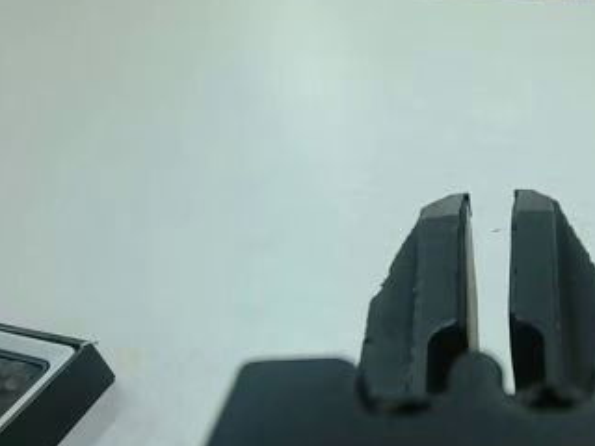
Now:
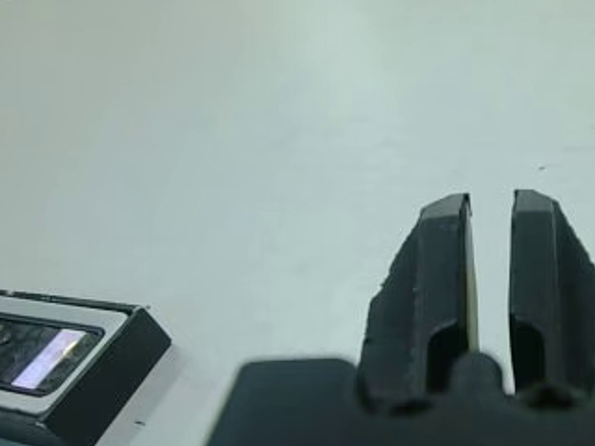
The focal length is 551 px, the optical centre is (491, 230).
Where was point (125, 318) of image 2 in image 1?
[72, 352]
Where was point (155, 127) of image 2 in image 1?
[119, 151]
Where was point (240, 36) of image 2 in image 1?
[216, 66]
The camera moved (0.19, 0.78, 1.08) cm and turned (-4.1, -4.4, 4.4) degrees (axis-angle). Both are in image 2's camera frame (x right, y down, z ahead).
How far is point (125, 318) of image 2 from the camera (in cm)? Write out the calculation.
In image 1: (72, 352)
Lens distortion: small
Corrected for the turn = (72, 352) rotated by (4.1, 4.4, -4.4) degrees = (149, 334)
Shift in x = 149 − 125 = 24 px
Pixels from centre = 149 − 491 = -342 px
Depth = (focal length × move right − pixels from centre × move ahead) / shift = (551 × 0.19 − (-342) × 1.08) / 24 = (104.69 − (-369.36)) / 24 = 474.05 / 24 = 19.8 cm
